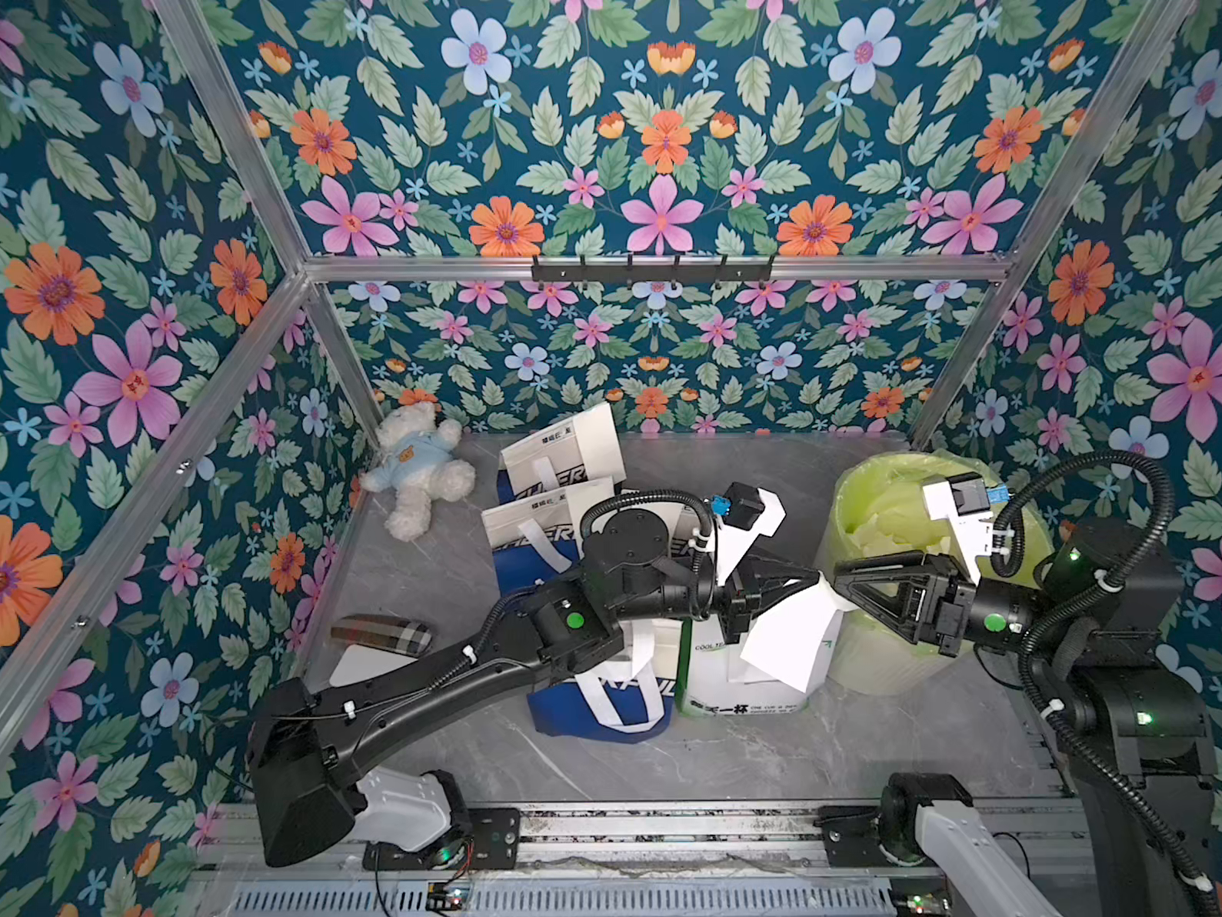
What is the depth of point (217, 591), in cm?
79.5
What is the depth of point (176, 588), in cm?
72.6
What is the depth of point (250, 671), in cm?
85.8
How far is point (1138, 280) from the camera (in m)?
0.740
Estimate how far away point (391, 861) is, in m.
0.735
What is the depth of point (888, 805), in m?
0.681
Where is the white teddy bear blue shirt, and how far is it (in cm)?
(420, 467), 107.1 cm
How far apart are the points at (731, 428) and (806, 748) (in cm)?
66.7
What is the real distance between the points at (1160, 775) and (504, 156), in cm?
97.7
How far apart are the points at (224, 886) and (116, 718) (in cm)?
27.6
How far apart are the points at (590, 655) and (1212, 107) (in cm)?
94.0
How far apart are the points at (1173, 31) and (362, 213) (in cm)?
111.3
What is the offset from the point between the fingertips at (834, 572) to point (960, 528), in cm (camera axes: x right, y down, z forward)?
8.7, -4.5, -5.0
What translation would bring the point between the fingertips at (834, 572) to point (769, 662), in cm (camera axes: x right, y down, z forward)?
-5.1, 9.4, 3.6
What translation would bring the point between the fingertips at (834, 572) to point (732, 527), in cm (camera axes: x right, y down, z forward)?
-10.1, -4.4, -3.1
